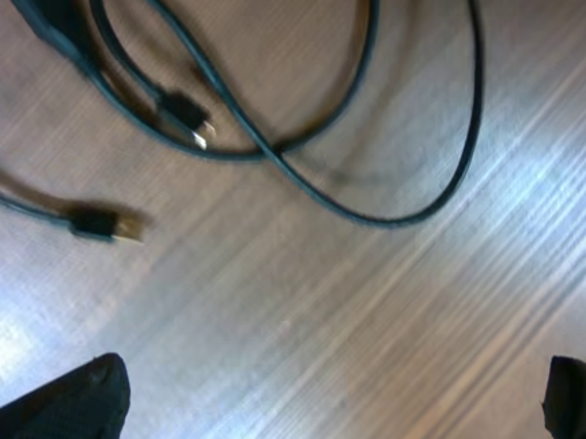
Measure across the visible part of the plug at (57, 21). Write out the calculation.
Physical size ≈ 2.1 cm
Edges: (38, 36), (78, 7)
Apparent size = √((78 − 38)² + (36 − 7)²) = 49 px
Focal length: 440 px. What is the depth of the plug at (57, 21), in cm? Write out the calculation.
Depth = focal length × physical size ÷ apparent size = 440 × 2.1 ÷ 49 = 18.9 cm
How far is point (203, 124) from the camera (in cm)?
22.5
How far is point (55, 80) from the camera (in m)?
0.202
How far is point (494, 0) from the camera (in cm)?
26.0
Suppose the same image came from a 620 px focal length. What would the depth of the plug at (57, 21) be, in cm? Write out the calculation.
Depth = focal length × physical size ÷ apparent size = 620 × 2.1 ÷ 49 = 26.6 cm
